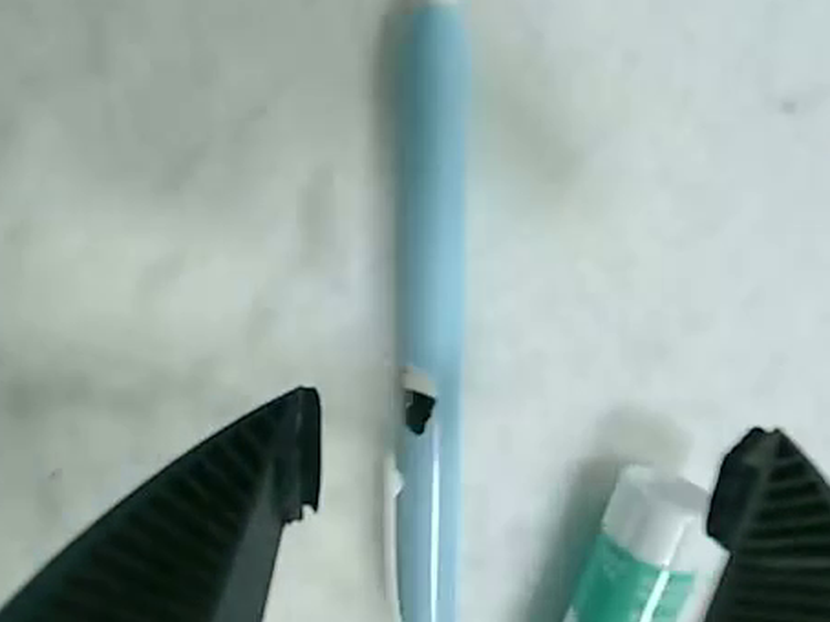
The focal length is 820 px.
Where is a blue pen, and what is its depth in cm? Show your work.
Pixel: (430, 236)
Endpoints: (396, 344), (463, 345)
Span in the image = √((463 - 396)² + (345 - 344)²) = 67 px
True span ≈ 1.5 cm
Distance from the camera = focal length · true span / span in the image = 820 · 1.5 / 67 = 18.4 cm
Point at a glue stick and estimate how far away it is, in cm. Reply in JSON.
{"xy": [624, 610], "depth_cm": 17.9}
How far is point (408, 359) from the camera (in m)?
0.181
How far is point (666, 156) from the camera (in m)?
0.175
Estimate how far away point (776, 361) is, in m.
0.186
